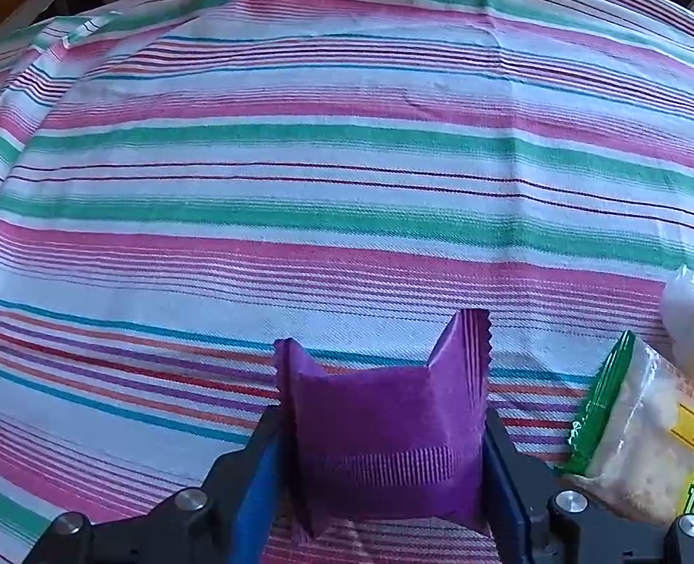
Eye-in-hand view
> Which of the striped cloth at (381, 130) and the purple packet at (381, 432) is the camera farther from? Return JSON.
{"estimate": "striped cloth"}
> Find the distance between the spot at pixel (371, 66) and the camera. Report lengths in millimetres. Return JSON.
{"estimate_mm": 200}
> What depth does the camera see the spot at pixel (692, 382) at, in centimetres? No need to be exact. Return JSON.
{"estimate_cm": 10}
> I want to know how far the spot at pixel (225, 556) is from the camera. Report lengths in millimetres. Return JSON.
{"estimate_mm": 64}
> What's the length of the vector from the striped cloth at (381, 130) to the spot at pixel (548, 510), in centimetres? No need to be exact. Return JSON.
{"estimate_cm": 16}
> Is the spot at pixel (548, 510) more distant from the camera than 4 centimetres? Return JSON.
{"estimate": true}
